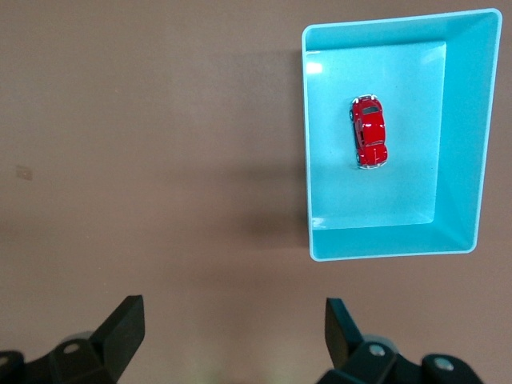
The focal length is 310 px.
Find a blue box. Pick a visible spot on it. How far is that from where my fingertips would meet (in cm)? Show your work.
Where the fingertips would meet: at (237, 305), depth ≈ 16.4 cm
Blue box: at (429, 66), depth ≈ 47.9 cm
Forward = object depth - fingertip depth = 47.9 - 16.4 = 31.5 cm
Right of the fingertips ≈ 27.8 cm
Down from the fingertips ≈ -25.9 cm
Total distance = √(forward² + right² + down²) = √(31.5² + 27.8² + (-25.9)²) = 49.4 cm
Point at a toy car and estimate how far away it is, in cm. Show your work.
Location: (366, 118)
Edge pixels: (363, 95), (374, 166)
Span in pixels = √((374 - 363)² + (166 - 95)²) = 72 px
True span ≈ 11.3 cm
Distance from the camera = focal length · true span / span in pixels = 310 · 11.3 / 72 = 48.7 cm
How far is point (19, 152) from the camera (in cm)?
53.6
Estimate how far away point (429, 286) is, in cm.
57.0
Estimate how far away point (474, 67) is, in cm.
41.6
